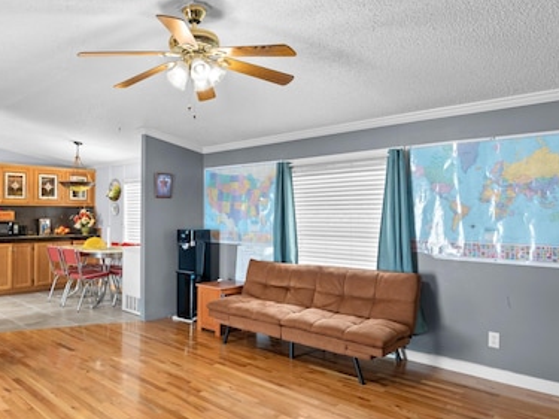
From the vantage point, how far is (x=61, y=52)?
321 centimetres

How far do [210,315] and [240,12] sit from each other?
3.17m

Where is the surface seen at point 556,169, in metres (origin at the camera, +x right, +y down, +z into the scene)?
(2.06, -0.30, 3.83)

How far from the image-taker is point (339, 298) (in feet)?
14.6

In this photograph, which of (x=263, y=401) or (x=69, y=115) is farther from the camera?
(x=69, y=115)

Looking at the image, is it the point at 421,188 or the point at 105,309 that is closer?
the point at 421,188

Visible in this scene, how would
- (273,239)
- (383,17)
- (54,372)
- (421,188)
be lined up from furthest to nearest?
1. (273,239)
2. (421,188)
3. (54,372)
4. (383,17)

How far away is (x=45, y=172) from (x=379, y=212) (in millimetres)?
5964

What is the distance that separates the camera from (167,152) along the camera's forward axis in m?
5.73

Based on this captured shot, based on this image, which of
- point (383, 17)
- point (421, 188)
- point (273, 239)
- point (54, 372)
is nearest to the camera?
point (383, 17)

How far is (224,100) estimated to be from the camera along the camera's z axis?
4.37 meters

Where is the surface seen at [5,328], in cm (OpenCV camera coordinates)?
(-315, 138, 471)

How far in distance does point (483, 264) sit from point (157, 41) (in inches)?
126

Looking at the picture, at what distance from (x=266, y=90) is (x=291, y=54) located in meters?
1.79

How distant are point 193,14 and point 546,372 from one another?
3.67 metres

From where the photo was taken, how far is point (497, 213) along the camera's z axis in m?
4.04

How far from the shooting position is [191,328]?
517 cm

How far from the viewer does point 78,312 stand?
571 cm

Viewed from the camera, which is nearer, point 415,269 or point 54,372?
point 54,372

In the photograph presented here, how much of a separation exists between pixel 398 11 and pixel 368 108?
167cm

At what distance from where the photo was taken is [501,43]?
3085 mm

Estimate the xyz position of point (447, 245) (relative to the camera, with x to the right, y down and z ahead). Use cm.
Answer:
(144, 32, 426)

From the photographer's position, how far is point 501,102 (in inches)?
158
